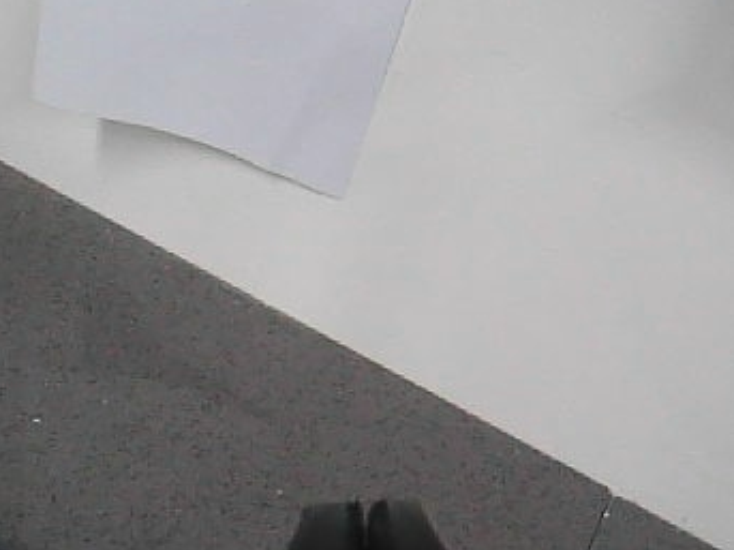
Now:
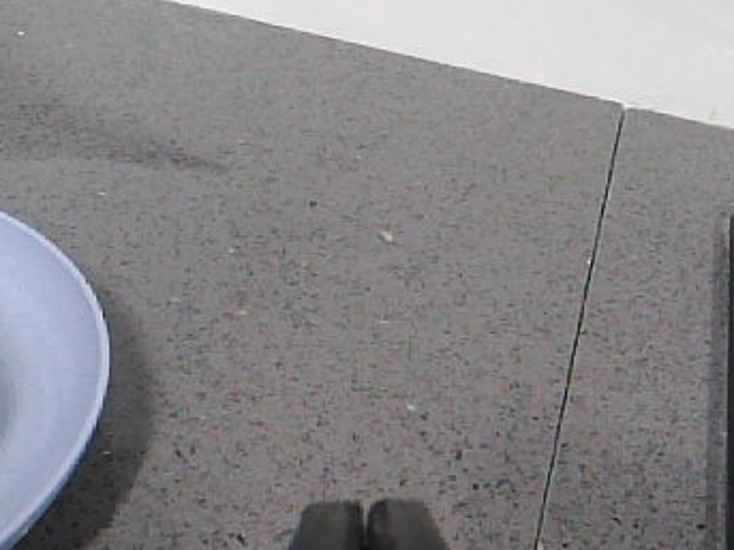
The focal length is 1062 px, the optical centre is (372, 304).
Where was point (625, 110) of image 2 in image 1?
[611, 497]
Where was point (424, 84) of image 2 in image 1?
[447, 438]
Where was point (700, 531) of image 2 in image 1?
out of view
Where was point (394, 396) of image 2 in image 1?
out of view
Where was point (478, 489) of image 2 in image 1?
out of view
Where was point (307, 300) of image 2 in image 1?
out of view
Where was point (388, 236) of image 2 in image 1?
out of view
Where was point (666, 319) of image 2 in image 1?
out of view
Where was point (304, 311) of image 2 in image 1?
out of view
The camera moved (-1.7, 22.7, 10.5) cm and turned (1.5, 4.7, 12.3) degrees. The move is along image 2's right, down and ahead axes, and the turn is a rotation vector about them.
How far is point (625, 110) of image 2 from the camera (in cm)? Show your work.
In image 1: (611, 497)
Lens distortion: small
Corrected for the turn = (611, 497) rotated by (-1.5, -4.7, -12.3) degrees = (560, 477)
Shift in y = 477 - 110 = 367 px
Pixels from centre = 477 - 304 = 173 px
Depth = (focal length * move down - pixels from centre * move ahead) / shift = (1062 * 22.7 - 173 * 10.5) / 367 = (24107.4 - 1816.5) / 367 = 22290.9 / 367 = 60.7 cm
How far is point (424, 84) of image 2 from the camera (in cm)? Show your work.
In image 1: (447, 438)
Lens distortion: small
Corrected for the turn = (447, 438) rotated by (-1.5, -4.7, -12.3) degrees = (390, 456)
Shift in y = 456 - 84 = 372 px
Pixels from centre = 456 - 304 = 152 px
Depth = (focal length * move down - pixels from centre * move ahead) / shift = (1062 * 22.7 - 152 * 10.5) / 372 = (24107.4 - 1596) / 372 = 22511.4 / 372 = 60.5 cm
